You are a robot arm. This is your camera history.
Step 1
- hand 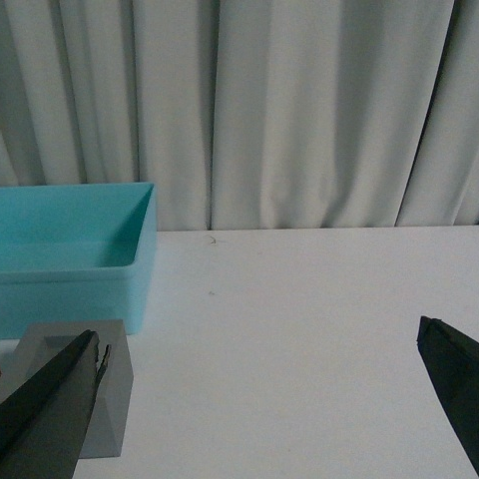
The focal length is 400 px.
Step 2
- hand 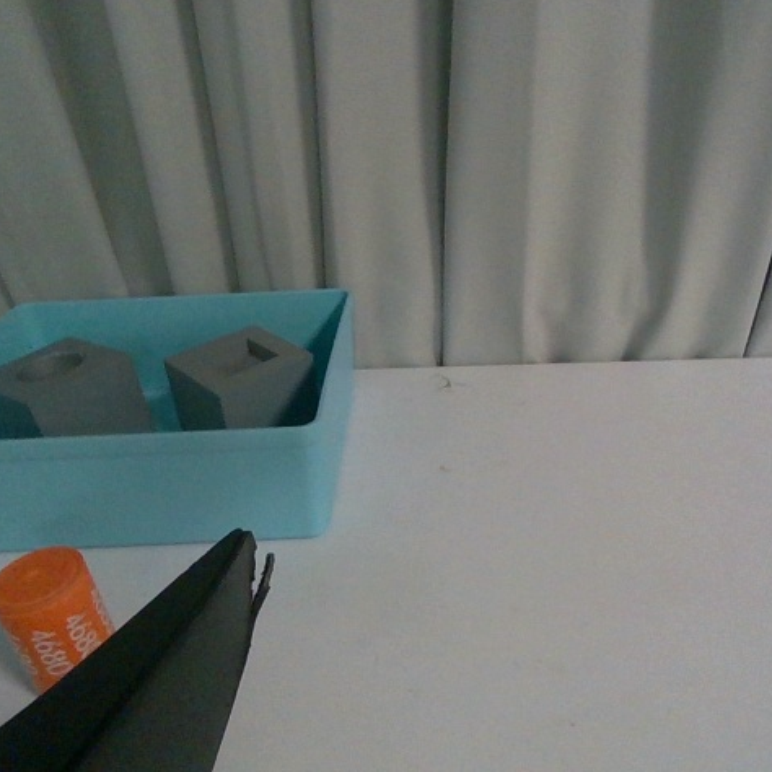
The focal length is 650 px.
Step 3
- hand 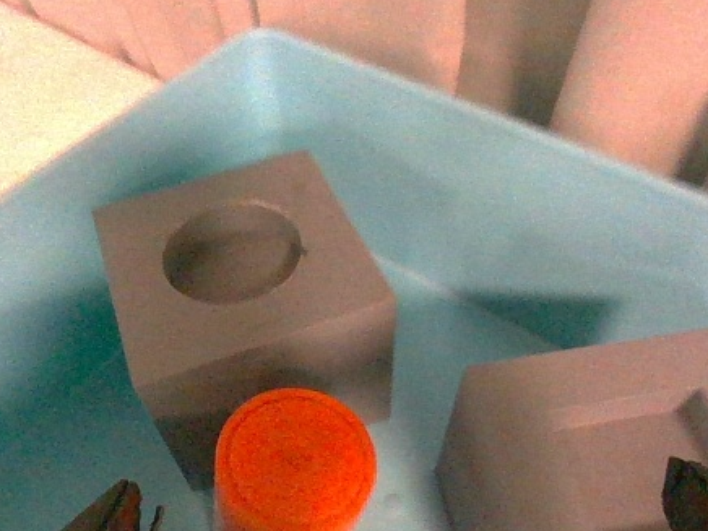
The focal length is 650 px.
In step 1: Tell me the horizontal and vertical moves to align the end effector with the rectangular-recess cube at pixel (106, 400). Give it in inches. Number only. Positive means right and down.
(-3.5, 7.4)
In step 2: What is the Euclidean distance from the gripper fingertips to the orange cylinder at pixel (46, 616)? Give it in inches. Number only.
12.7
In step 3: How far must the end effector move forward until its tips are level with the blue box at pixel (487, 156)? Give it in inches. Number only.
7.3
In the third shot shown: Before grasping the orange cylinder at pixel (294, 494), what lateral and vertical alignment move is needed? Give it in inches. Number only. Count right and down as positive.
(-0.6, 2.0)
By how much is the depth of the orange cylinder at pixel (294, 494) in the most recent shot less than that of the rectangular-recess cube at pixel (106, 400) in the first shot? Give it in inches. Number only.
5.4
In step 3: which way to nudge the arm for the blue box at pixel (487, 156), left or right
right
